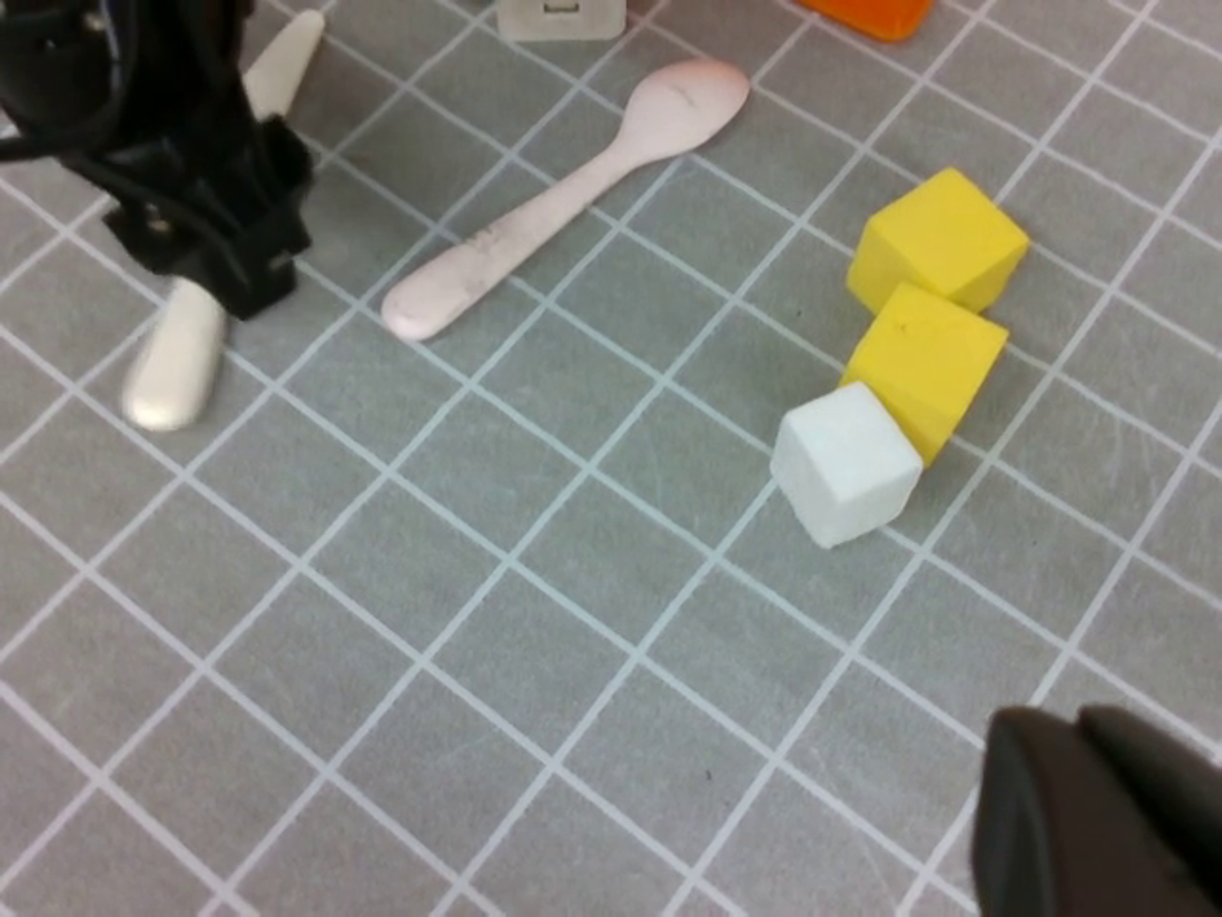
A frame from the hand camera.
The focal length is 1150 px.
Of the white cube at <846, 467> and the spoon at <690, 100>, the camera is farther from the spoon.
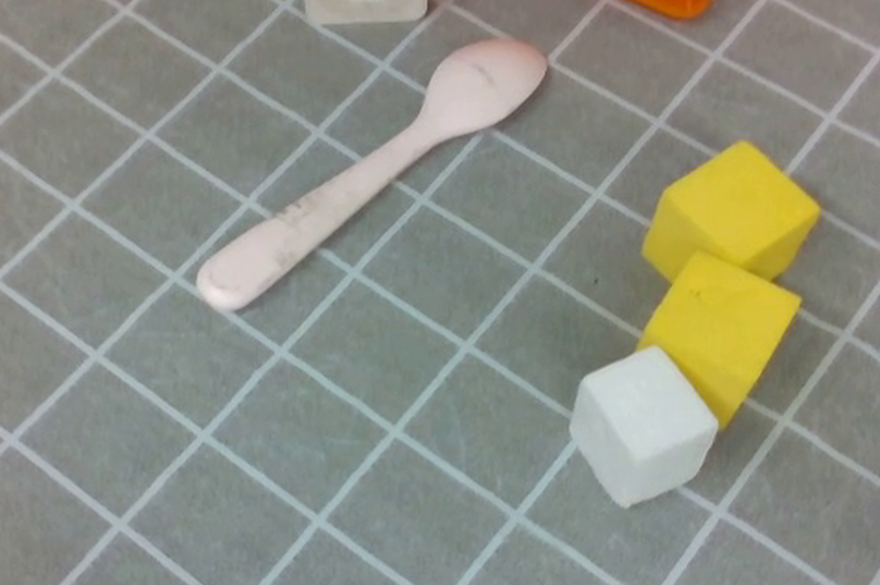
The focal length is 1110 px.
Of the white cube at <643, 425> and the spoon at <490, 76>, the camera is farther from the spoon.
